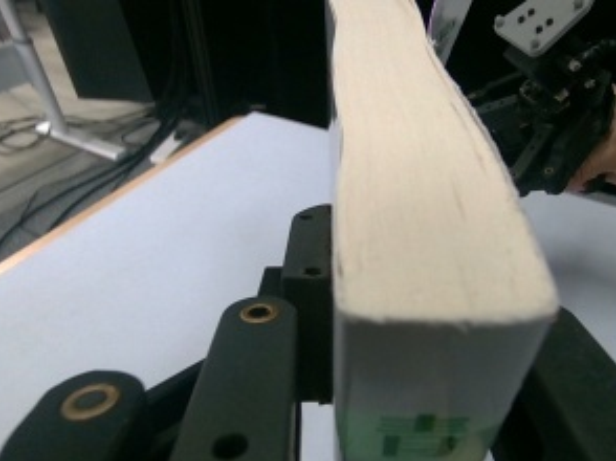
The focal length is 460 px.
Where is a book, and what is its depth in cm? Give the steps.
Pixel: (424, 229)
Edge pixels: (333, 252), (537, 249)
Apparent size = sqrt((537 - 333)^2 + (252 - 249)^2) = 204 px
Physical size: about 2.3 cm
Depth = focal length * physical size / apparent size = 460 * 2.3 / 204 = 5.2 cm
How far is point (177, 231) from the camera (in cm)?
45.3
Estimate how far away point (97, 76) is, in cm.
187.1
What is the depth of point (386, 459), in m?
0.066
